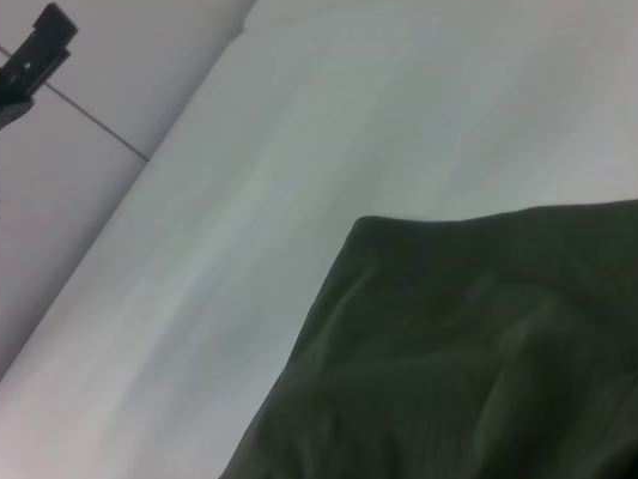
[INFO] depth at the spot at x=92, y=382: 676 mm.
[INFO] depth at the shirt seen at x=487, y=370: 350 mm.
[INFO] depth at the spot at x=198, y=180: 775 mm.
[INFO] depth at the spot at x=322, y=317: 460 mm.
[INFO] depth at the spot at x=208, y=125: 842 mm.
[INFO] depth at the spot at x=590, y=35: 443 mm.
